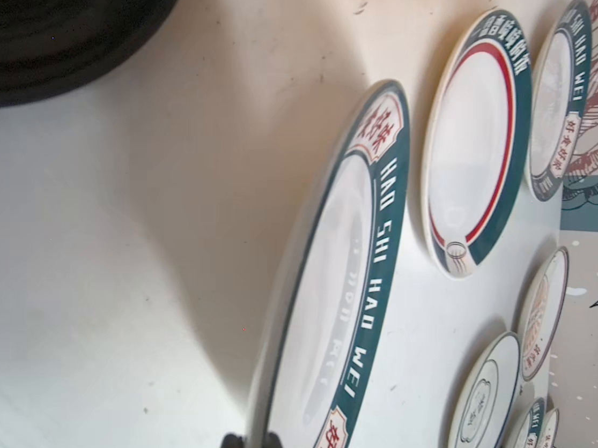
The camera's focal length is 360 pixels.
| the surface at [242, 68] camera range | 14.6 centimetres |
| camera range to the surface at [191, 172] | 13.6 centimetres |
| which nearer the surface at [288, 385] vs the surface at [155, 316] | The surface at [155, 316] |
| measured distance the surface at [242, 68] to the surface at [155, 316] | 9.8 centimetres |
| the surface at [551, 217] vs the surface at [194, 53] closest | The surface at [194, 53] |
